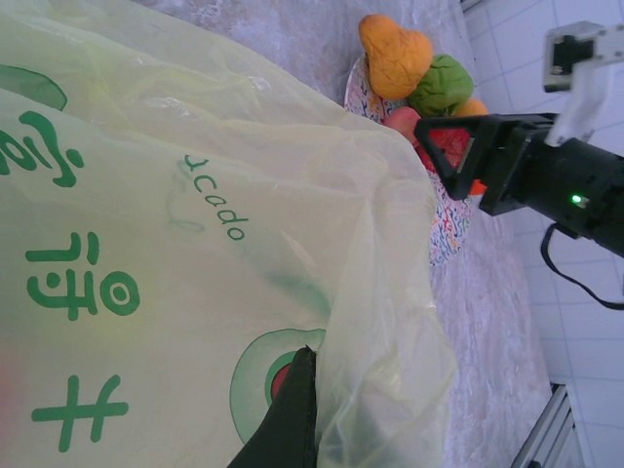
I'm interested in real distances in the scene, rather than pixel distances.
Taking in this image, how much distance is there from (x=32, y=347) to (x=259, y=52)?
0.258m

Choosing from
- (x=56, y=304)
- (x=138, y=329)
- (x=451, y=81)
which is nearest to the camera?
(x=56, y=304)

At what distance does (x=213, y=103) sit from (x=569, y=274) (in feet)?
2.182

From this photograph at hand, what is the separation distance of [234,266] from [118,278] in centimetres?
6.8

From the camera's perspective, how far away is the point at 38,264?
183 millimetres

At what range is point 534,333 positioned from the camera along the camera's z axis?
632mm

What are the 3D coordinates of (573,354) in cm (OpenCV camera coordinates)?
(46.5, 21.0, 66.8)

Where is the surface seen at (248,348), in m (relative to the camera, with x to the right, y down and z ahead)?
(-0.041, 0.074, 0.251)

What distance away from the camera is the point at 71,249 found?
0.193 meters

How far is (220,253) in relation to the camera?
0.242 meters

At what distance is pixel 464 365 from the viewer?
45.2cm

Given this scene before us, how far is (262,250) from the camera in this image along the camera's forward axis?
247 millimetres

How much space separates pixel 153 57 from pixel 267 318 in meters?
0.183

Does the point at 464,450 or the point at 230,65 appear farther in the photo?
the point at 464,450

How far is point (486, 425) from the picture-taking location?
46.5 centimetres

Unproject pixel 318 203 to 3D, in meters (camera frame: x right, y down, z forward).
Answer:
(0.005, -0.020, 0.239)

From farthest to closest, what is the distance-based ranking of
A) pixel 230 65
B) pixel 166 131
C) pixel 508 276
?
1. pixel 508 276
2. pixel 230 65
3. pixel 166 131

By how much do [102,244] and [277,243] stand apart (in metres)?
0.100

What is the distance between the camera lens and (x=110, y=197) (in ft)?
0.678

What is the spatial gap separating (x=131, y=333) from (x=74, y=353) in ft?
0.090

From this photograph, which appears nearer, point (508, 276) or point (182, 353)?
point (182, 353)

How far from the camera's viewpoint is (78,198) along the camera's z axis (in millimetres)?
198

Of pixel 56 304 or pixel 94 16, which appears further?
pixel 94 16
